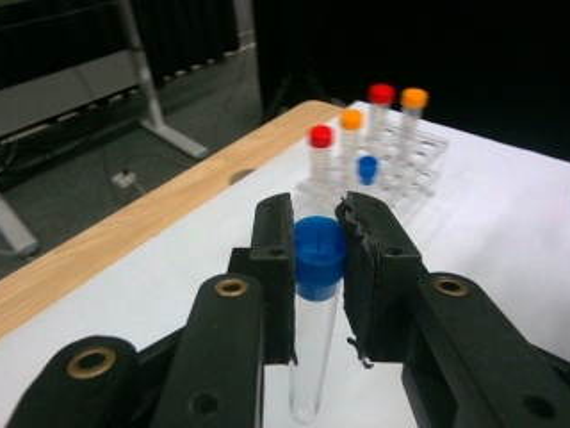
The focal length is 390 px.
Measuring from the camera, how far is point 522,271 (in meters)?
0.359

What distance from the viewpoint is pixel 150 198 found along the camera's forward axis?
0.500m

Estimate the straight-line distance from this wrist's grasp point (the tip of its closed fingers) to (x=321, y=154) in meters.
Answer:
0.220

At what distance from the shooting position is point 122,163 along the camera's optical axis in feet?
5.430

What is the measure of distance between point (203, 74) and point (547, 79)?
6.486 feet

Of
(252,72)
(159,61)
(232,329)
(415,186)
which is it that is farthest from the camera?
(252,72)

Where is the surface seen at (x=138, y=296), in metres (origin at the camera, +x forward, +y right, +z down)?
(0.357, -0.136, 0.077)

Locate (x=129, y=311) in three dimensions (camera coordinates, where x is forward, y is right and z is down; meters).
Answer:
(0.344, -0.140, 0.087)

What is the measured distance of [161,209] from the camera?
18.97 inches

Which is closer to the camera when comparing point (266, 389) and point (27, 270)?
point (266, 389)

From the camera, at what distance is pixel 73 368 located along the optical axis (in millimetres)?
57

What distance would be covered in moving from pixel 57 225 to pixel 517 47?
1481 mm

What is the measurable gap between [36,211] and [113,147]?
0.463 meters

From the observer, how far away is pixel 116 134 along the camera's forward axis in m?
1.857

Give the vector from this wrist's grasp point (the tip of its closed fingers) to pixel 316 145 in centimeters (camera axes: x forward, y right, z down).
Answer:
(20.5, 1.7, -6.4)

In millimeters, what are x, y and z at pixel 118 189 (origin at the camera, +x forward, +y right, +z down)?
(1515, -656, -95)

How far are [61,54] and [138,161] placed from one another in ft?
1.869

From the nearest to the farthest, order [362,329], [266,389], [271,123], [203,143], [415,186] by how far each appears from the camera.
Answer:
1. [362,329]
2. [266,389]
3. [415,186]
4. [271,123]
5. [203,143]

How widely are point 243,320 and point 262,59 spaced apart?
1558 mm

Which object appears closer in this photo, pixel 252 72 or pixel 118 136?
pixel 118 136

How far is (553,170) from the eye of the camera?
0.470m

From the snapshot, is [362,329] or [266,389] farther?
[266,389]

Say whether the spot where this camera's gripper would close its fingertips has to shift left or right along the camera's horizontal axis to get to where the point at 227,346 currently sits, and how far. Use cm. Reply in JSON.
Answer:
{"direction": "left", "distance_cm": 1.7}

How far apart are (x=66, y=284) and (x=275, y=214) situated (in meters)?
0.383

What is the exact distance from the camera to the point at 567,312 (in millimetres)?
324

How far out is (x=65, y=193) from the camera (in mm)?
1515

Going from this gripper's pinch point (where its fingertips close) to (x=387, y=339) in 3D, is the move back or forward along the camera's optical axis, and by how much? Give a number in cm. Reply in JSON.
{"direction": "back", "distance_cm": 3.1}
